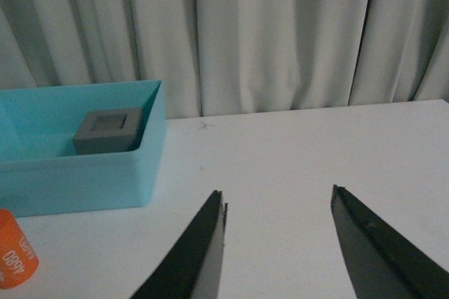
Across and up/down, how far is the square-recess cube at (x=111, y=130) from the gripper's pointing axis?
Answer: Left: 8.0 inches, down: 7.2 inches
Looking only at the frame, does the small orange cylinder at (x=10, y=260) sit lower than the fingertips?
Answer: Yes
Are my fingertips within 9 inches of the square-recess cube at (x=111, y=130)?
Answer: No
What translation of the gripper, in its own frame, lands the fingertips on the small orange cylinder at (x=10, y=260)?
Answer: Left: 10.2 inches, down: 9.1 inches, forward: 5.8 inches
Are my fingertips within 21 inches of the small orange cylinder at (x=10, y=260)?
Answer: Yes
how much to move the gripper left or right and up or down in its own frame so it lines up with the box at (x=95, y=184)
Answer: Left: 8.0 inches, down: 8.5 inches
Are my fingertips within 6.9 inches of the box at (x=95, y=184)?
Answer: No
